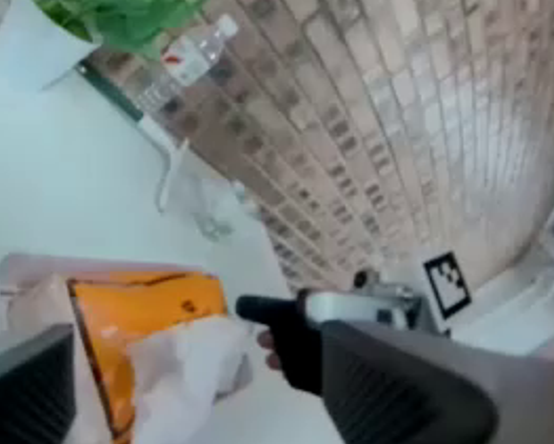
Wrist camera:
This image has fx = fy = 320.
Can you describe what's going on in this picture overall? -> A pale work surface beside a brick-patterned area holds a potted plant, a clear plastic bottle, and an orange pack with white tissue sticking out. A hand or arm with a black covering and some metal hardware reaches in from the right, next to a black-and-white square marker. Dark gripper fingers show at the bottom edges.
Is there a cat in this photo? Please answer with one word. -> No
Compared with the surface at (190, 295), is the surface at (95, 238) farther from the camera? -> yes
In three-dimensional space, how far apart are the surface at (190, 295) and the pack @ (133, 325)? -> 5.4 centimetres
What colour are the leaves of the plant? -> Bright green
which is deeper the surface at (329, 219) or the surface at (300, 3) -> the surface at (329, 219)
Need to know the nearer one: the surface at (268, 104) or the pack @ (133, 325). -> the pack @ (133, 325)
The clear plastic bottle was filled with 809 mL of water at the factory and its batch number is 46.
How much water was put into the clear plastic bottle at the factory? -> The bottle was filled with 809 mL of water.
